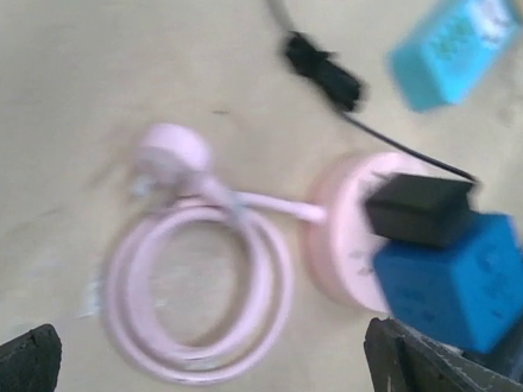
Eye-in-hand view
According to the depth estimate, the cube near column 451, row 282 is 26.3 centimeters from the camera.
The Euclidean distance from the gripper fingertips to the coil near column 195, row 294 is 13.4 centimeters.
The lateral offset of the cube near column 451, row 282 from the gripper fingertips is 11.2 centimeters to the right.
